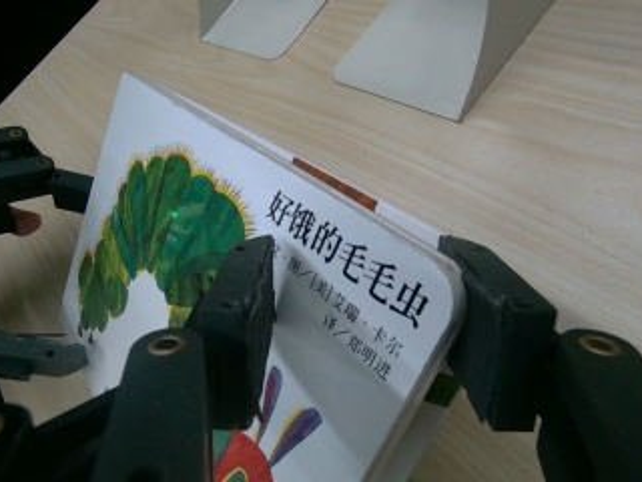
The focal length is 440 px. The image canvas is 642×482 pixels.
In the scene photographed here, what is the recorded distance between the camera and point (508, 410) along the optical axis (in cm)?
7.2

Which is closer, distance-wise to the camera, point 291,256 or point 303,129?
point 291,256

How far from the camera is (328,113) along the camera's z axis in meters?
0.23

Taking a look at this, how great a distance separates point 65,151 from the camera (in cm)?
32.5

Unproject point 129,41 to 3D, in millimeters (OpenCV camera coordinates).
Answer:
(-162, -169, 365)

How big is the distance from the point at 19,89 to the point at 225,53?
0.26m

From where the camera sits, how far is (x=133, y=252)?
167 mm

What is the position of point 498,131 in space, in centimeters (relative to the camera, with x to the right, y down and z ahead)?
(7.4, -4.6, 18.3)

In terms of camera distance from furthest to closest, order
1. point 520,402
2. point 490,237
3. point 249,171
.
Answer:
point 490,237
point 249,171
point 520,402

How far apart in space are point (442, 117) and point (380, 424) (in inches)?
6.09

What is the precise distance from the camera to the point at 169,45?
1.091ft

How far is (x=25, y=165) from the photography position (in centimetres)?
20.7

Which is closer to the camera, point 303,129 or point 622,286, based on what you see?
point 622,286

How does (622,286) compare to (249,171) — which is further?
(622,286)

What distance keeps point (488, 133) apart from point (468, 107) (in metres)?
0.02

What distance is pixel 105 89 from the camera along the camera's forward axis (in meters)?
0.34

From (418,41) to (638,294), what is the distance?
0.512 feet

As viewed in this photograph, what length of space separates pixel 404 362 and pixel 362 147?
0.479 feet

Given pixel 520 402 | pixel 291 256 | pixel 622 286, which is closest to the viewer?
pixel 520 402

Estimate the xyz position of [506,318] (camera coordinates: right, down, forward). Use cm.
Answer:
(2.9, 1.2, 6.9)

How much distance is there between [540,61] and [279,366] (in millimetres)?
176

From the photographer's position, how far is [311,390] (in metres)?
0.09

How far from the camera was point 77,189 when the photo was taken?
21.2 centimetres
